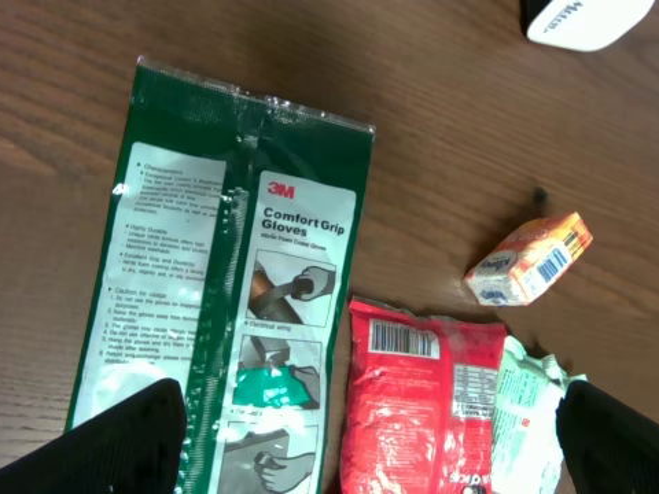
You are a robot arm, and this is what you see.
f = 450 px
### Counting items across the picture from one side, which side, left or right, should you count from for the red stick packet at pixel 415,450 to be counted before the green glove pack at pixel 238,190?
right

### After applying np.flipud to the image, which would appear lower, the red stick packet at pixel 415,450 or the green glove pack at pixel 238,190?
the green glove pack

### Would a rightward sideways sweep of the gripper, in the camera's view, be the direction that could clip the green glove pack at pixel 238,190?
no

